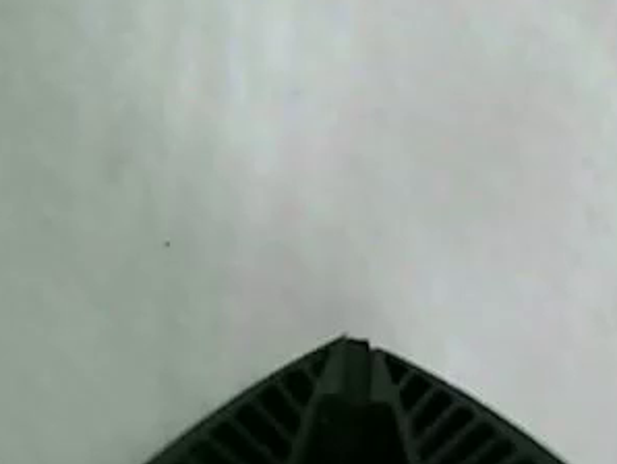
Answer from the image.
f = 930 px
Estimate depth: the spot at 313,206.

~140 millimeters

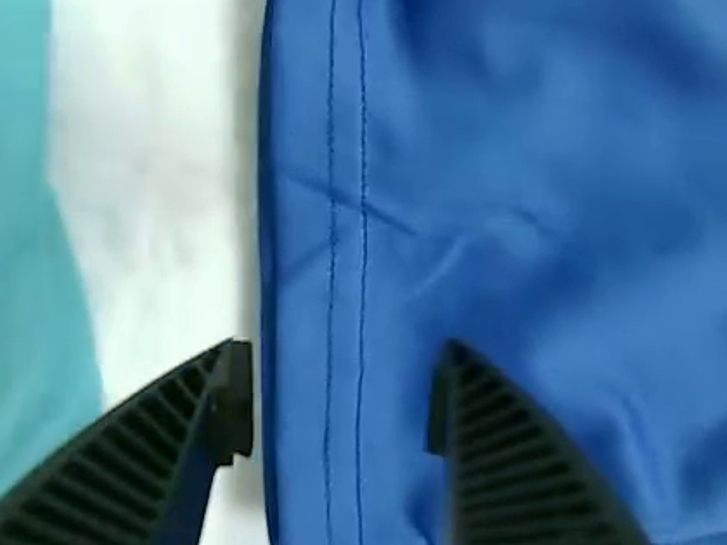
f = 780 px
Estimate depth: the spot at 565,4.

~166 millimeters

